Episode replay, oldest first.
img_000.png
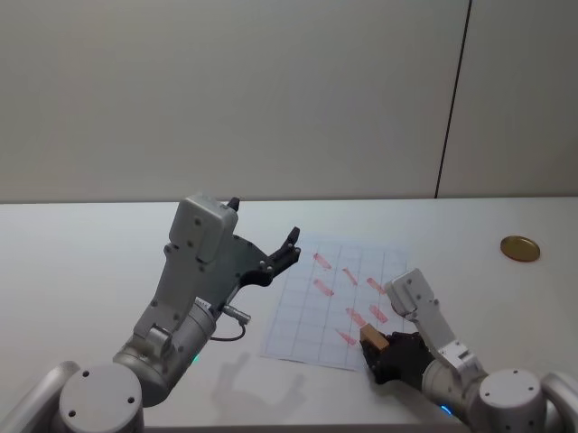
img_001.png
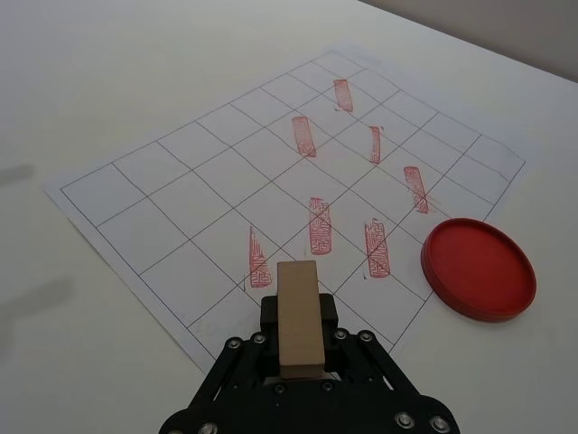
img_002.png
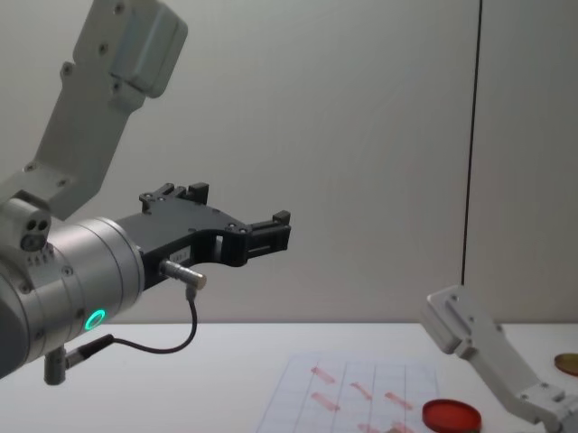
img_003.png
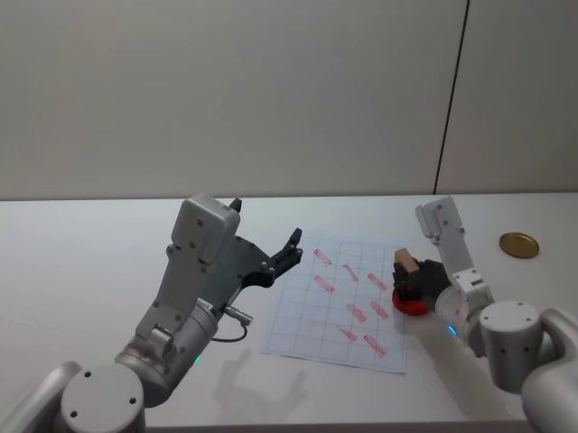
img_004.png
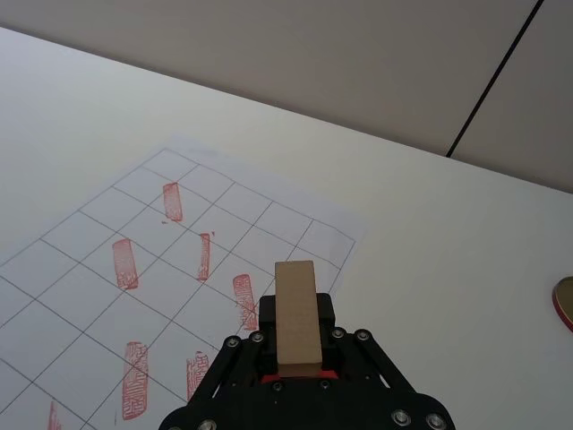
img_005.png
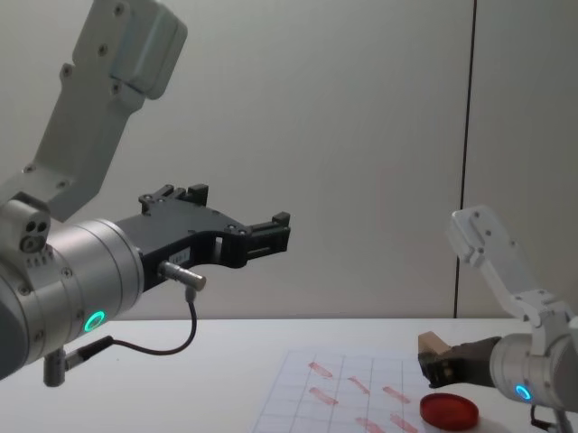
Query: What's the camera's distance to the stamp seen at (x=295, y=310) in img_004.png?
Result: approximately 15.1cm
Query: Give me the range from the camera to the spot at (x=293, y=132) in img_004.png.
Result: approximately 39.1cm
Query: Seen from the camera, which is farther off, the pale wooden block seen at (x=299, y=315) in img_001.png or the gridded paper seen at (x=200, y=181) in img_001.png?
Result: the gridded paper
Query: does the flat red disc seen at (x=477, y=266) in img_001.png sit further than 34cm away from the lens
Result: no
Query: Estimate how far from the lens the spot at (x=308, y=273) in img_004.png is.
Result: approximately 16.1cm
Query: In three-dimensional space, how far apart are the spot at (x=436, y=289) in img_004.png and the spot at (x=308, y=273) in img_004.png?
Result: approximately 17.1cm
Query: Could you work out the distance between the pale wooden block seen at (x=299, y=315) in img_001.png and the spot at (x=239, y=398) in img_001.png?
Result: approximately 4.9cm
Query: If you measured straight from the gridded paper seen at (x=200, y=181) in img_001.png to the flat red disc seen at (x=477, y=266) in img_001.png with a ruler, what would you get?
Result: approximately 17.8cm
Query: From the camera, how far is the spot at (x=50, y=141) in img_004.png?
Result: approximately 32.6cm
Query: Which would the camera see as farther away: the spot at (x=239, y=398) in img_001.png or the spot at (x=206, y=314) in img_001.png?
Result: the spot at (x=206, y=314) in img_001.png
